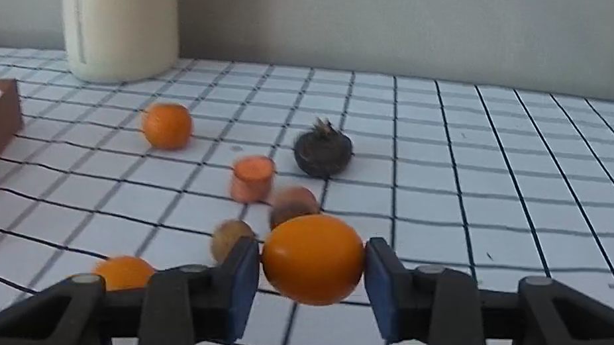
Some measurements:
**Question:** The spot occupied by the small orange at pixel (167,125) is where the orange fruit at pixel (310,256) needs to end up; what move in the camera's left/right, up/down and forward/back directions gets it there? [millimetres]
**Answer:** Left 111 millimetres; up 39 millimetres; forward 238 millimetres

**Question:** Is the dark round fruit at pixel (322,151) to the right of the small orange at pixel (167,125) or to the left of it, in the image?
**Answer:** Right

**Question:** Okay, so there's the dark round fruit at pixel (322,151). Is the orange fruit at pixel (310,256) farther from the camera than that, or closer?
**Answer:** Closer

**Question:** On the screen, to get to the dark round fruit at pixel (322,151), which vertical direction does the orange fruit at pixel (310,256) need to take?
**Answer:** Up

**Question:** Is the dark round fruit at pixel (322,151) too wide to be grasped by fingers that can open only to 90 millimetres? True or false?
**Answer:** False

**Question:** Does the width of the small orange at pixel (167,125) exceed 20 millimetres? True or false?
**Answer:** True

